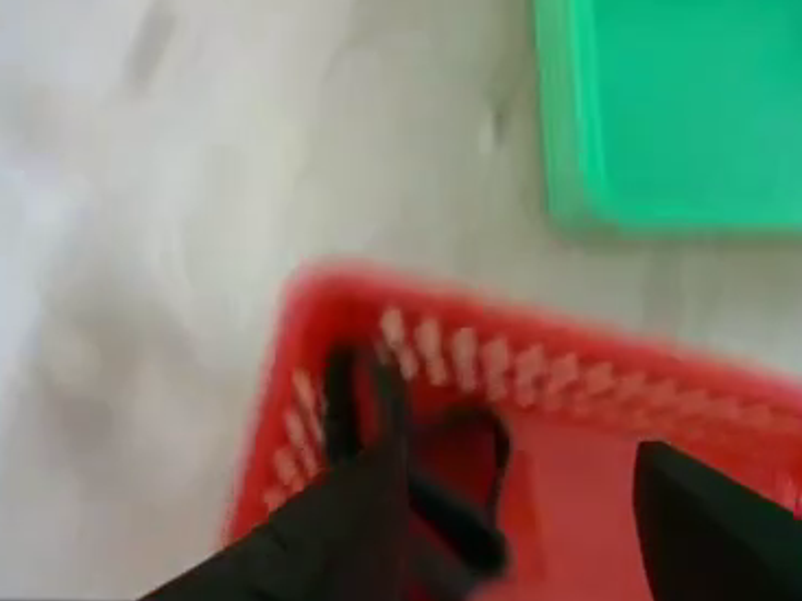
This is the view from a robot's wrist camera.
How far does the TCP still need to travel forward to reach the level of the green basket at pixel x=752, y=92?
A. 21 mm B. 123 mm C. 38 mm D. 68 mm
B
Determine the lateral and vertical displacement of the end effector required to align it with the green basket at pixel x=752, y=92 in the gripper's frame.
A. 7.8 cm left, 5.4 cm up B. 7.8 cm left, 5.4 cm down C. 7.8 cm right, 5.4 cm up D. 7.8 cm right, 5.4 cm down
C
